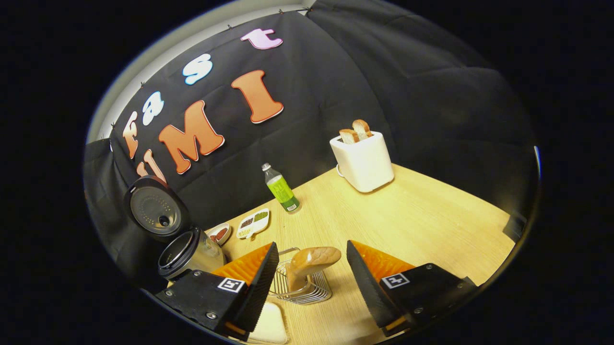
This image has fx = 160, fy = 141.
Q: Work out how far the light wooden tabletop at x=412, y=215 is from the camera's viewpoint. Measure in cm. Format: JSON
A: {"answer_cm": 25.3}
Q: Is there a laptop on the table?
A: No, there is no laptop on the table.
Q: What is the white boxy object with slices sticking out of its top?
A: A toaster with bread
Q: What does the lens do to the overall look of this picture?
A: It gives a curved fisheye view with black around the edges.
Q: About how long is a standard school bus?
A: A full-size school bus is roughly 11 to 12 metres long.
